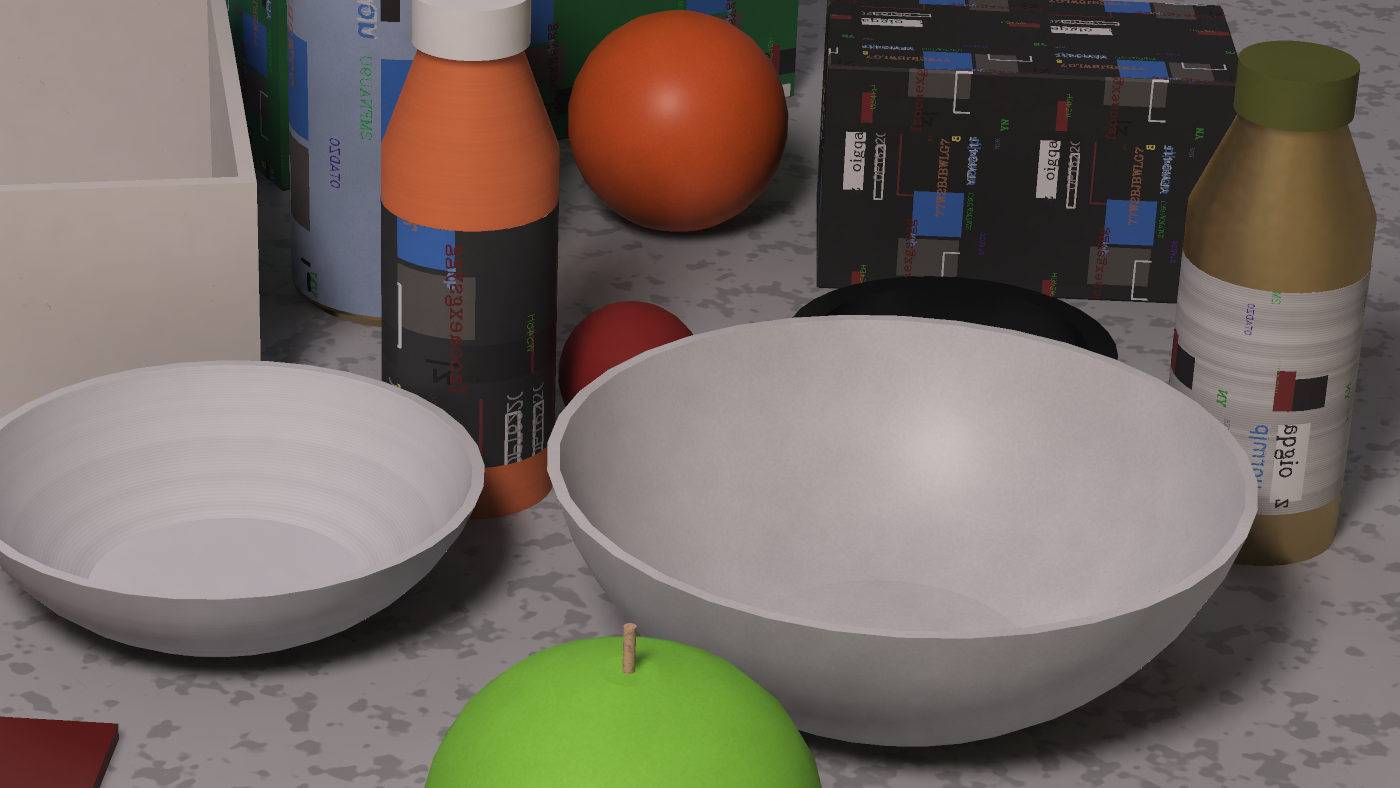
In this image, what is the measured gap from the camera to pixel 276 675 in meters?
0.83

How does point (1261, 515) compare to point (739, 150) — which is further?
point (739, 150)

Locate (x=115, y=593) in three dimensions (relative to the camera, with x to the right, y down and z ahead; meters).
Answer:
(-0.134, 0.046, 0.793)

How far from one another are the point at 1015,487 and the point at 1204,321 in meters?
0.06

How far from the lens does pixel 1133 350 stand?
1014 millimetres

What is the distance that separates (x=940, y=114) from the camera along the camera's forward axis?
1020 mm

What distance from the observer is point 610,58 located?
1.05 metres

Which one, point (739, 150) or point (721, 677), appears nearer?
point (721, 677)

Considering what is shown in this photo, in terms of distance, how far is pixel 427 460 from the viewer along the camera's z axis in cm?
87.9

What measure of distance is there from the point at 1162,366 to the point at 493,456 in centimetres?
21.7

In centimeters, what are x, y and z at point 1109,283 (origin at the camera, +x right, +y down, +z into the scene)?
(12.3, -3.3, 104.2)

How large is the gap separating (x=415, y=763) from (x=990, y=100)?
1.045 ft

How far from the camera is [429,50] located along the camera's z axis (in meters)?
0.86

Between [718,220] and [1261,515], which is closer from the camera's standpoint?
[1261,515]

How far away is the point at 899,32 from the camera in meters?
1.04

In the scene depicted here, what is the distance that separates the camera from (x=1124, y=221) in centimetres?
103.3

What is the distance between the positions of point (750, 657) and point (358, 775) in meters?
0.10
